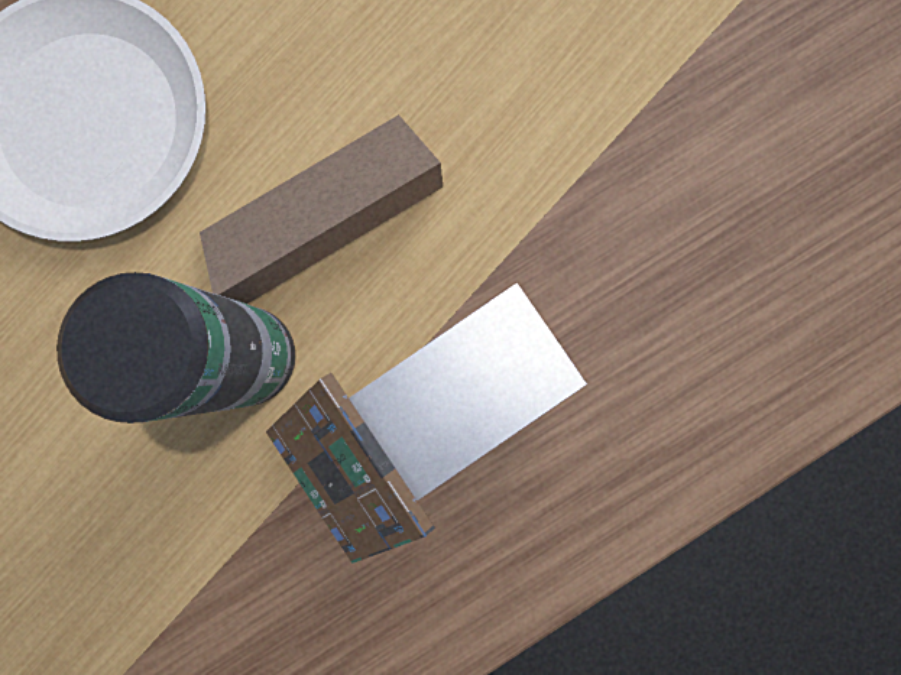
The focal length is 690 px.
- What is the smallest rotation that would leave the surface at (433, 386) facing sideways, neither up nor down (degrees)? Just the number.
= 90
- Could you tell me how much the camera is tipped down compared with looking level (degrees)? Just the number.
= 87
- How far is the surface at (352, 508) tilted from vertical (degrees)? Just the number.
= 39
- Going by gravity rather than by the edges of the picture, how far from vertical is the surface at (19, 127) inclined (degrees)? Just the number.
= 90
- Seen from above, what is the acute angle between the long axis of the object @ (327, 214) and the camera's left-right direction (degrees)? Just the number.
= 31
